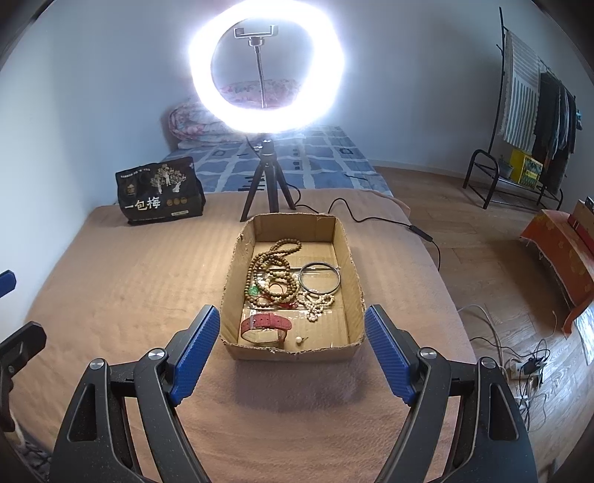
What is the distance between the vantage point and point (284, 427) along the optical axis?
207mm

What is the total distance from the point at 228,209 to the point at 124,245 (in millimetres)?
287

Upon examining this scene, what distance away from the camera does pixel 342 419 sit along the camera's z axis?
211 millimetres

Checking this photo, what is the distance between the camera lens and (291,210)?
55.0 centimetres

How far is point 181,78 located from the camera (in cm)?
100.7

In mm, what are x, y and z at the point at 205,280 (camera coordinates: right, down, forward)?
(-153, 59, 381)

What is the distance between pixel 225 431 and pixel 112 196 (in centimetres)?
87.6

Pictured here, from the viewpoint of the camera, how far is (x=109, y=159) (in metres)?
0.619

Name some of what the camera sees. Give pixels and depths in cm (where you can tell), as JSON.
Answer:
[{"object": "tan blanket", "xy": [129, 283], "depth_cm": 36.9}, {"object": "cardboard box", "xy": [294, 349]}, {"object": "small tripod", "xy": [271, 185], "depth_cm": 42.7}]

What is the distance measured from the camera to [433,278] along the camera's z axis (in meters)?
0.381

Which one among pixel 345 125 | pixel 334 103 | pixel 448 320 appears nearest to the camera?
pixel 448 320

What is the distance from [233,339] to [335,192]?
0.471 m

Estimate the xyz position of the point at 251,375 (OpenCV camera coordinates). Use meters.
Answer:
(-0.052, 0.166, 0.258)

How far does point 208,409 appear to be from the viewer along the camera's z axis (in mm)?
218

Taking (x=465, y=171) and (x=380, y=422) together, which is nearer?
(x=380, y=422)

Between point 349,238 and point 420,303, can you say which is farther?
point 349,238

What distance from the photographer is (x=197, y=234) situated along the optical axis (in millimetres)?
481

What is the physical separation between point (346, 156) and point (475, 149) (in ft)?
5.177
